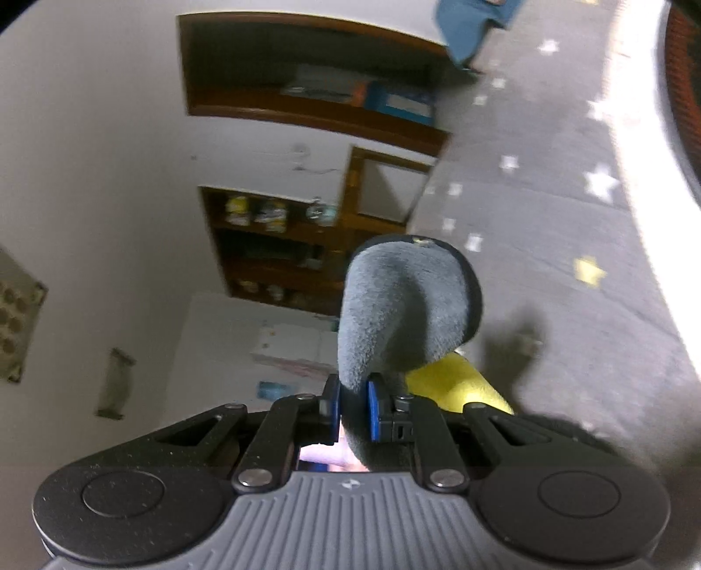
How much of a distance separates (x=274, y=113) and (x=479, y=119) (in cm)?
206.7

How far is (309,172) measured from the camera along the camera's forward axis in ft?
7.997

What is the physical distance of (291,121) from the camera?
2002 mm

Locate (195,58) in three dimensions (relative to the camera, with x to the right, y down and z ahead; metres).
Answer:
(-1.196, -1.897, 1.742)

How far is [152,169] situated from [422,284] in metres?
3.133

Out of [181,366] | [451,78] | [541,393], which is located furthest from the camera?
[181,366]

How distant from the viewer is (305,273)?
13.793ft

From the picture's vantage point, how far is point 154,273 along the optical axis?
3090 mm

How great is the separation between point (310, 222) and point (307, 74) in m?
1.888

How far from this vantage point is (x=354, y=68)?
319.9 centimetres

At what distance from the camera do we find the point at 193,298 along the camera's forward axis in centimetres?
421.7

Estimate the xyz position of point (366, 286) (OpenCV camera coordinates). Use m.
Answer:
(0.006, -0.008, 0.130)

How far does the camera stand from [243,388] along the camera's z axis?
3976 mm

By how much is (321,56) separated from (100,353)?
4.016 m

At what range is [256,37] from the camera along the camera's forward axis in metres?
2.511

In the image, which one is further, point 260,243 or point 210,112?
point 260,243

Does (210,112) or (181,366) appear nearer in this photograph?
(210,112)

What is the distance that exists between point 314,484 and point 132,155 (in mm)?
3086

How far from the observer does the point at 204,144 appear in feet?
7.189

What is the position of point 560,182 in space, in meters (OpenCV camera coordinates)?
(0.154, -0.091, 0.192)

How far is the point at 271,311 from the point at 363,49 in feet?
11.944

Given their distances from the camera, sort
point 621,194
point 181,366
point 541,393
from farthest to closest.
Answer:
point 181,366 → point 541,393 → point 621,194

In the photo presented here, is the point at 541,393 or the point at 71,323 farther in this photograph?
the point at 71,323
